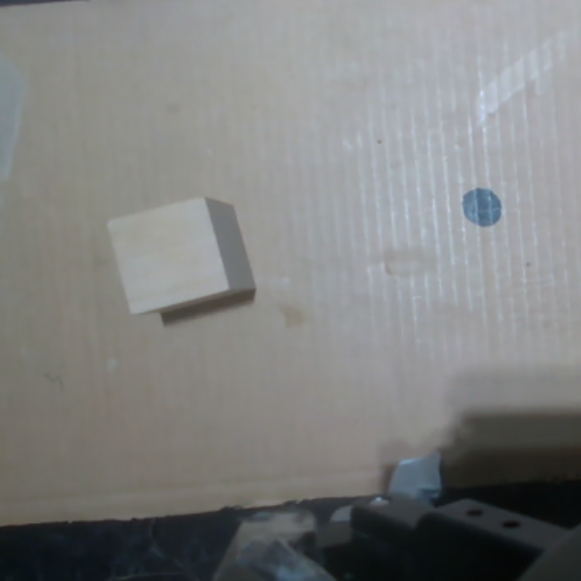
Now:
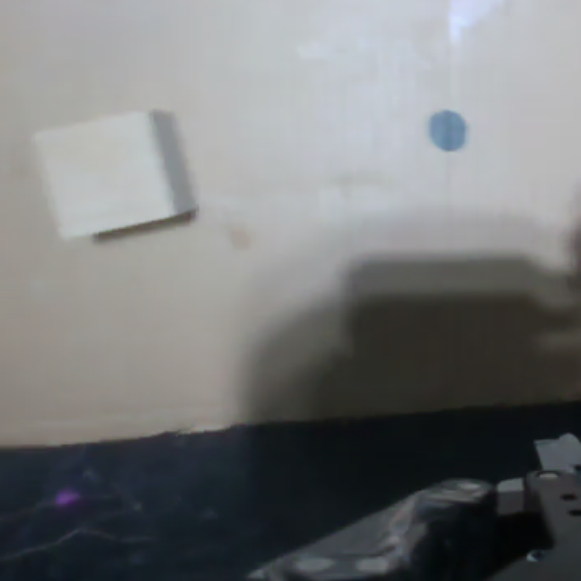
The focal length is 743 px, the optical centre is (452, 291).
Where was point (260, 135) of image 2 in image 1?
[311, 221]
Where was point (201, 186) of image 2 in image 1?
[257, 269]
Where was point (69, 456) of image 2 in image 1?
[135, 531]
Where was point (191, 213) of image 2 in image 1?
[250, 293]
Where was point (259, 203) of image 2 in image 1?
[310, 282]
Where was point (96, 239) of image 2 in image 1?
[164, 320]
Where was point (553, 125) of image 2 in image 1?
out of view
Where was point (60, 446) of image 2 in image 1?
[127, 521]
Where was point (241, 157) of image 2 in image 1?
[294, 241]
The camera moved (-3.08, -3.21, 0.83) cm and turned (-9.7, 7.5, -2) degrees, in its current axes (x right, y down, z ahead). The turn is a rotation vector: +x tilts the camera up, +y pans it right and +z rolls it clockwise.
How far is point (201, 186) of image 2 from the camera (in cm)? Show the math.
Same point in image 1: (257, 269)
Lens distortion: small
With the camera's turn undone = (257, 269) rotated by (9.7, -7.5, 2) degrees = (146, 128)
Parallax in y = 128 - 186 = -58 px
Pixels from centre = 128 - 291 = -163 px
Depth = (focal length · move down - pixels from centre · move ahead) / parallax = (743 · (-3.21) - (-163) · 0.83) / (-58) = (-2385.03 - (-135.29)) / (-58) = -2249.74 / (-58) = 38.8 cm
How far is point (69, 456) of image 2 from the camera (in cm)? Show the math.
Same point in image 1: (135, 531)
Lens distortion: small
With the camera's turn undone = (135, 531) rotated by (9.7, -7.5, 2) degrees = (21, 396)
Parallax in y = 396 - 456 = -60 px
Pixels from centre = 396 - 291 = 105 px
Depth = (focal length · move down - pixels from centre · move ahead) / parallax = (743 · (-3.21) - 105 · 0.83) / (-60) = (-2385.03 - 87.15) / (-60) = -2472.18 / (-60) = 41.2 cm
